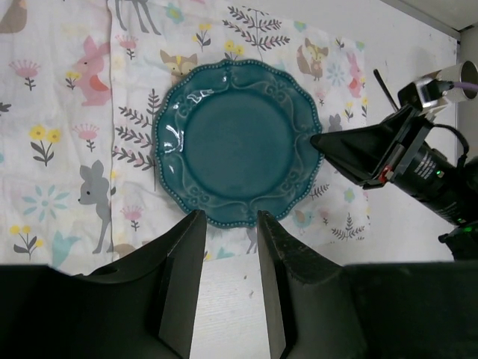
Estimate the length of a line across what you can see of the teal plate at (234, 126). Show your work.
Physical size ≈ 19.9 cm
Opposite edges: (236, 61), (241, 226)
Size in the image = √((241 − 236)² + (226 − 61)²) = 165 px
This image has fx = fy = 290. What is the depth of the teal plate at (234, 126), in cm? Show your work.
Depth = focal length × physical size ÷ size in the image = 290 × 19.9 ÷ 165 = 35.0 cm
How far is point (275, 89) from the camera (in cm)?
36.0
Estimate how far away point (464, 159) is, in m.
0.321
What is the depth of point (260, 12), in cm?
41.8
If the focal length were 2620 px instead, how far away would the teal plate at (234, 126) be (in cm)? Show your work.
Depth = focal length × physical size ÷ size in the image = 2620 × 19.9 ÷ 165 = 316.0 cm
